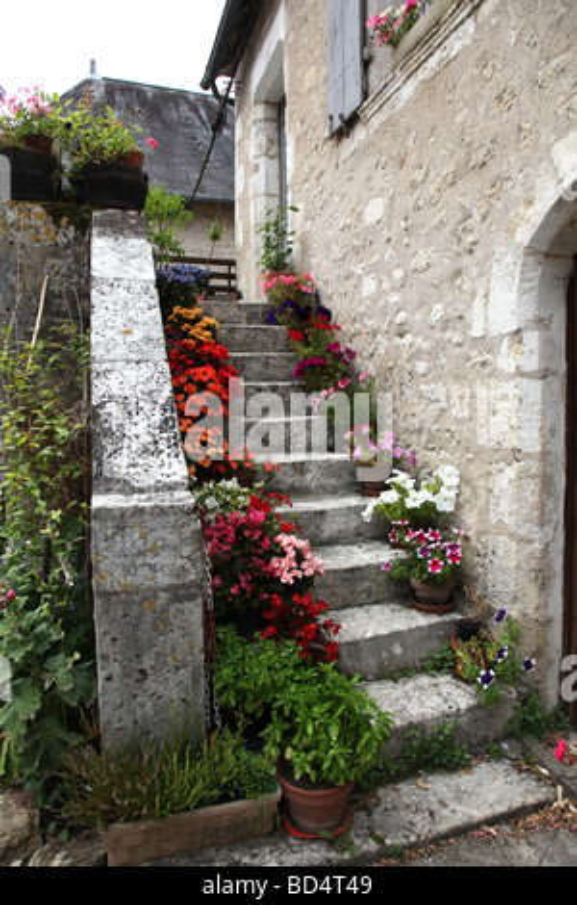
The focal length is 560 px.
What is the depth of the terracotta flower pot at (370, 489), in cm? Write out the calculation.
Edge pixels: (358, 487), (386, 486)
True span: about 16.2 cm
Span in pixels = sqrt((386 - 358)^2 + (487 - 486)^2) = 28 px
Distance from the camera = focal length * true span / span in pixels = 560 * 16.2 / 28 = 324.0 cm
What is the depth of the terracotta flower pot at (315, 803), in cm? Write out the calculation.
Edge pixels: (281, 792), (351, 792)
True span: about 22.9 cm
Span in pixels = 351 - 281 = 70 px
Distance from the camera = focal length * true span / span in pixels = 560 * 22.9 / 70 = 183.2 cm
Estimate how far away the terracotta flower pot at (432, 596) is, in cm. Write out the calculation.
Edge pixels: (410, 596), (455, 596)
True span: about 22.0 cm
Span in pixels = 455 - 410 = 45 px
Distance from the camera = focal length * true span / span in pixels = 560 * 22.0 / 45 = 273.8 cm
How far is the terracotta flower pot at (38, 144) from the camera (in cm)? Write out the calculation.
Edge pixels: (24, 140), (52, 145)
True span: about 17.2 cm
Span in pixels = sqrt((52 - 24)^2 + (145 - 140)^2) = 28 px
Distance from the camera = focal length * true span / span in pixels = 560 * 17.2 / 28 = 344.0 cm
